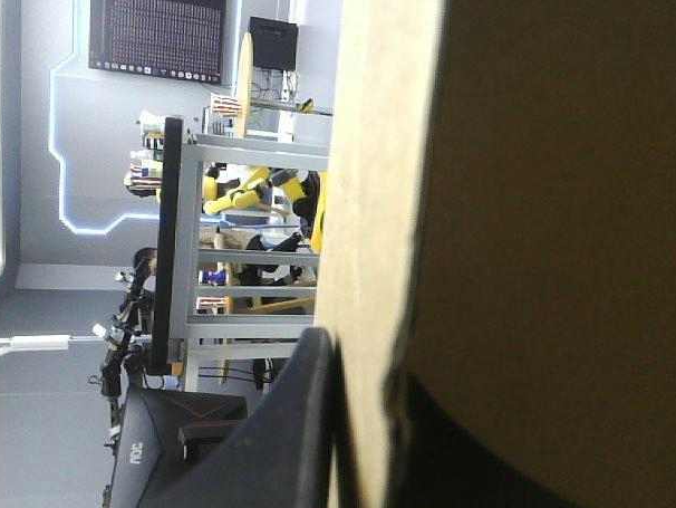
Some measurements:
Check which of the spot at pixel (475, 450) and the spot at pixel (23, 329) is farther from the camera.
I think the spot at pixel (23, 329).

Seen from the camera, which is farther off, the spot at pixel (22, 364) or the spot at pixel (76, 204)?
The spot at pixel (76, 204).

Is the spot at pixel (277, 360) out past 6 metres from the camera?
No

